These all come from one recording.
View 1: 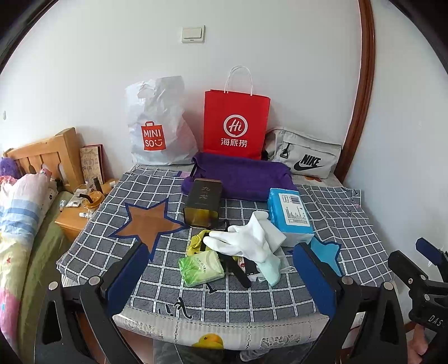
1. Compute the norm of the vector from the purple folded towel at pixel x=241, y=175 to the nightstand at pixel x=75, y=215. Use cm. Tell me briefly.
Approximately 74.8 centimetres.
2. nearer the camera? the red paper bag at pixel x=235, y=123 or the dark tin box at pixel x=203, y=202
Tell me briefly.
The dark tin box, I think.
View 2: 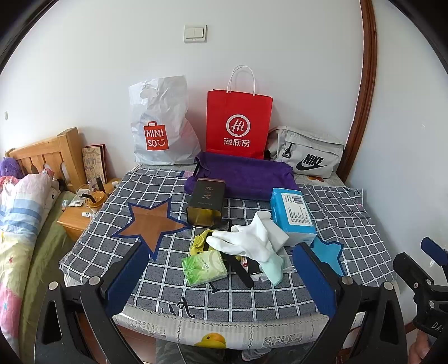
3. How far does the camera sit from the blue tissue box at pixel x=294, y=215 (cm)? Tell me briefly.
I'd estimate 37.8 centimetres.
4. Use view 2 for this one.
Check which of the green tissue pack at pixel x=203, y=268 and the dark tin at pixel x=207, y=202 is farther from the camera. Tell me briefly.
The dark tin is the more distant one.
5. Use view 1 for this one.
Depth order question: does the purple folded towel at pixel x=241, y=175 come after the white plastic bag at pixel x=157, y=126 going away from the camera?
yes
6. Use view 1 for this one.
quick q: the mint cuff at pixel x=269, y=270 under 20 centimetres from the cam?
no
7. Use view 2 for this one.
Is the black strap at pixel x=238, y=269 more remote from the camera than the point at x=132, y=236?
no
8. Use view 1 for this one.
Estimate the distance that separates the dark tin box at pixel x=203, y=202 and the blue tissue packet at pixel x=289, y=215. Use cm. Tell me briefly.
approx 20.4 centimetres
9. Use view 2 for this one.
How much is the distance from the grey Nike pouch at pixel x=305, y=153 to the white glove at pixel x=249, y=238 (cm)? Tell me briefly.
47.5 centimetres or so.
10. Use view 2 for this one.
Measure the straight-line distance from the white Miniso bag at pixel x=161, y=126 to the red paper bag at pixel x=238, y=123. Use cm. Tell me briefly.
Best guess: 26.4 centimetres.
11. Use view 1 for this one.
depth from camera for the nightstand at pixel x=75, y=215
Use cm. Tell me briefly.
Looks like 56.9 centimetres.
